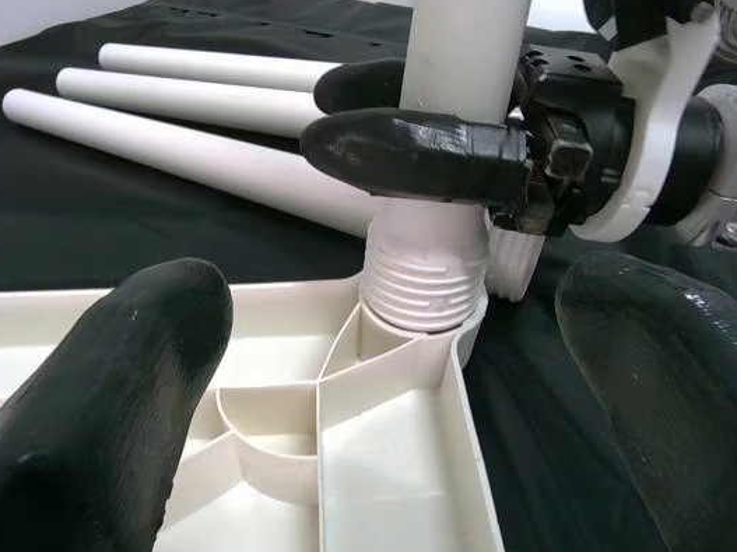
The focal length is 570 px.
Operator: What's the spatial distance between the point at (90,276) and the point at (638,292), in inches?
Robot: about 10.9 inches
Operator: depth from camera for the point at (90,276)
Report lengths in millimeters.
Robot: about 289 millimeters
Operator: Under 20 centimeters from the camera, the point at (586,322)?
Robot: yes
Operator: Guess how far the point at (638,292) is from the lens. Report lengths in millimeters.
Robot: about 81 millimeters
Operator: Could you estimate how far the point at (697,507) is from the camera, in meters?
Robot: about 0.069 meters
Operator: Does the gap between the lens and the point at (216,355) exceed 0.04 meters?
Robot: yes
